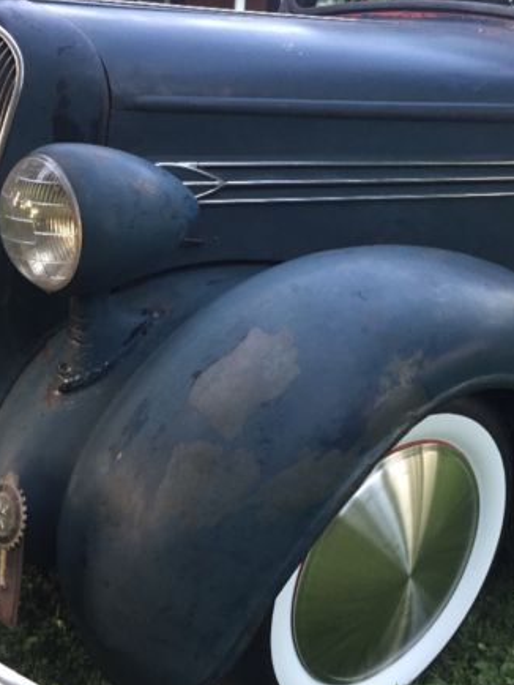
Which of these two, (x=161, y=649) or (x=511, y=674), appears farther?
(x=511, y=674)

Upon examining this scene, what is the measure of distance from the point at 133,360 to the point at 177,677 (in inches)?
23.0

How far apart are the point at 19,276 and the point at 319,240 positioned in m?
0.75

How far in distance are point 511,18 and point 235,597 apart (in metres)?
2.09

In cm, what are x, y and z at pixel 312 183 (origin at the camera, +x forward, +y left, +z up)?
(222, -13, 38)

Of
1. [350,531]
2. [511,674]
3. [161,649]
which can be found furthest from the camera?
[511,674]

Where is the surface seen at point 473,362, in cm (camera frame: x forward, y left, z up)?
(178, -41, -4)

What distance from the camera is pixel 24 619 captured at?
7.59ft

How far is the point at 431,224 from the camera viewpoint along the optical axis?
96.4 inches

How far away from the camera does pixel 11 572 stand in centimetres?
162

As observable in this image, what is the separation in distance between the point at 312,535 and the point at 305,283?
471mm

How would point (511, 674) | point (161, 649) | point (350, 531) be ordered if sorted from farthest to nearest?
point (511, 674)
point (350, 531)
point (161, 649)

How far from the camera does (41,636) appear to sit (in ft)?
7.30

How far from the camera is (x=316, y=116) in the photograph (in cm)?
219

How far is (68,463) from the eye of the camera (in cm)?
171

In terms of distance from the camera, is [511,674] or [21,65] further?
[511,674]

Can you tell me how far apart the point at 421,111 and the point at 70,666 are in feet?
5.16

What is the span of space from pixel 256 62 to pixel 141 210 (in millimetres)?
689

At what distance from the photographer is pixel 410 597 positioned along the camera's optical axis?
2011 mm

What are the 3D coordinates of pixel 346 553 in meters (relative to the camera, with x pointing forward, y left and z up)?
(1.86, -0.18, -0.42)

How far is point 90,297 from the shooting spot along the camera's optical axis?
172cm

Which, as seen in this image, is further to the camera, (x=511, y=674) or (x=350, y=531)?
(x=511, y=674)

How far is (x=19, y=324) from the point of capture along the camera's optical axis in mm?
1909
